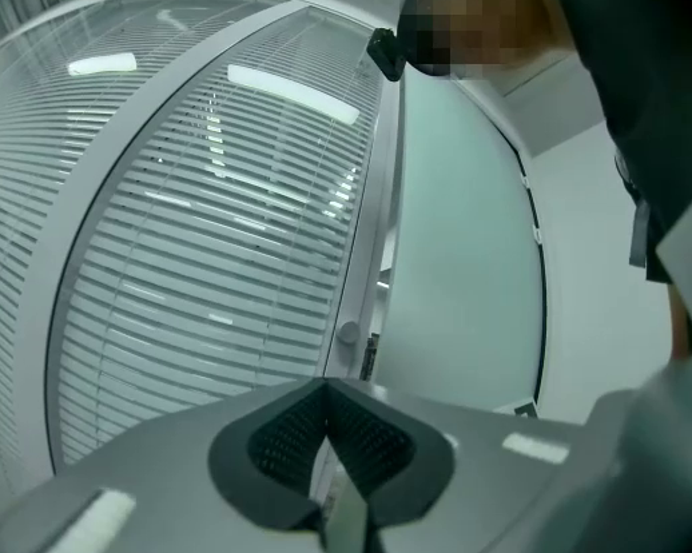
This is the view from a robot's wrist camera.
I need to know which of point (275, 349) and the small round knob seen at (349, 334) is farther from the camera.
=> the small round knob seen at (349, 334)
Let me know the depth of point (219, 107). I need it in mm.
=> around 250mm
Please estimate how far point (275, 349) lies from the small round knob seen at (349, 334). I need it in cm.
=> around 10.0cm
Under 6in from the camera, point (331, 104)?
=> nope
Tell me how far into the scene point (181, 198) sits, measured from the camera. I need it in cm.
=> around 21.1cm
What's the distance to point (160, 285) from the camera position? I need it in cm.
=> around 18.7cm
